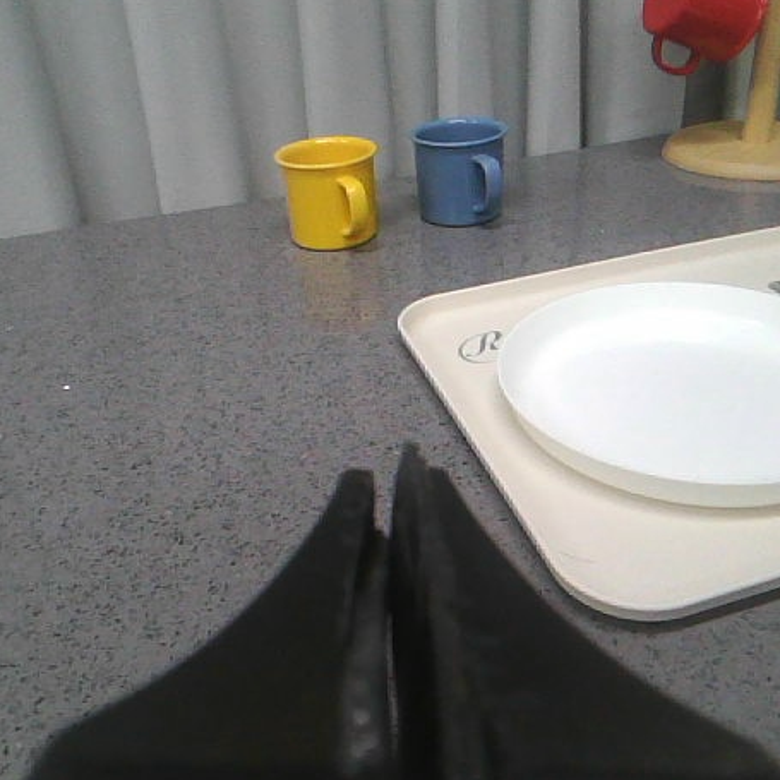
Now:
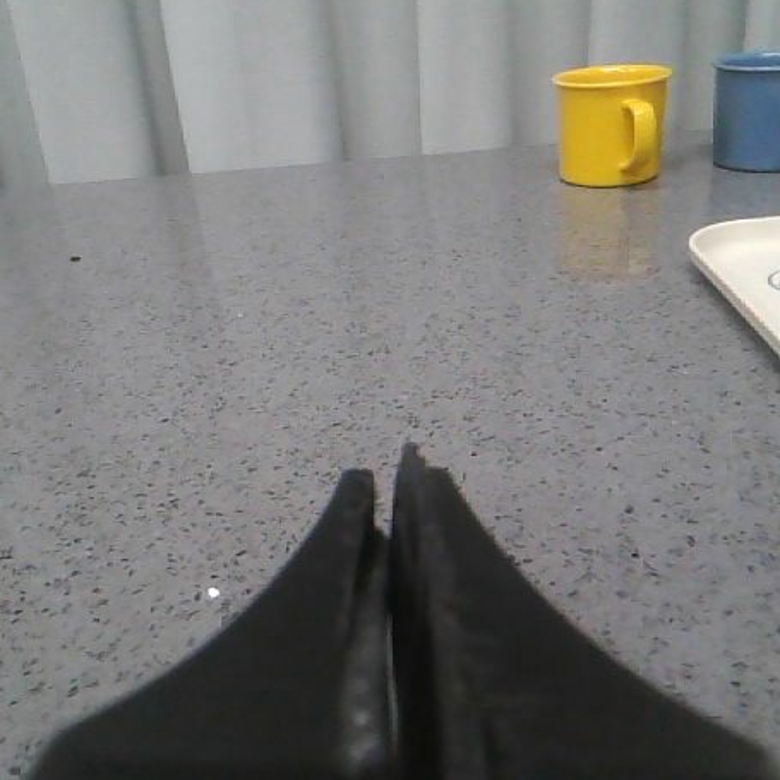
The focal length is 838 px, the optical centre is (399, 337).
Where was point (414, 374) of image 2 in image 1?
[176, 486]
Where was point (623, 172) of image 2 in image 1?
[345, 237]
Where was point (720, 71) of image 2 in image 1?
[416, 144]
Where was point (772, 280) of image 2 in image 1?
[461, 350]
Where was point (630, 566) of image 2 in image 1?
hidden
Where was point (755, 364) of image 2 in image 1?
[448, 438]
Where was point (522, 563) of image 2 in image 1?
hidden
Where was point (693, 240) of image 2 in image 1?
[400, 321]
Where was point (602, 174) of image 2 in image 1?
[328, 240]
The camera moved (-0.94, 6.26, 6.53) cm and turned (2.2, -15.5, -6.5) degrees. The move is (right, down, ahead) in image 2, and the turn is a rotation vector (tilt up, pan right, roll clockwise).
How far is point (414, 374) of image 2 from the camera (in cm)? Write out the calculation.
In image 1: (176, 486)
Lens distortion: small
Without the rotation = (176, 486) rotated by (-2.2, 15.5, 6.5) degrees = (390, 501)
Disparity in y = 501 − 374 = 127 px
Pixels from centre = 501 − 337 = 164 px
Depth = (focal length × move down − pixels from centre × move ahead) / disparity = (838 × 6.26 − 164 × 6.53) / 127 = (5245.88 − 1070.92) / 127 = 4174.96 / 127 = 32.9 cm
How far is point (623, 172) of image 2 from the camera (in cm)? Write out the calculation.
In image 1: (345, 237)
Lens distortion: small
Without the rotation = (345, 237) rotated by (-2.2, 15.5, 6.5) degrees = (584, 275)
Disparity in y = 275 − 172 = 103 px
Pixels from centre = 275 − 337 = -62 px
Depth = (focal length × move down − pixels from centre × move ahead) / disparity = (838 × 6.26 − (-62) × 6.53) / 103 = (5245.88 − (-404.86)) / 103 = 5650.74 / 103 = 54.9 cm
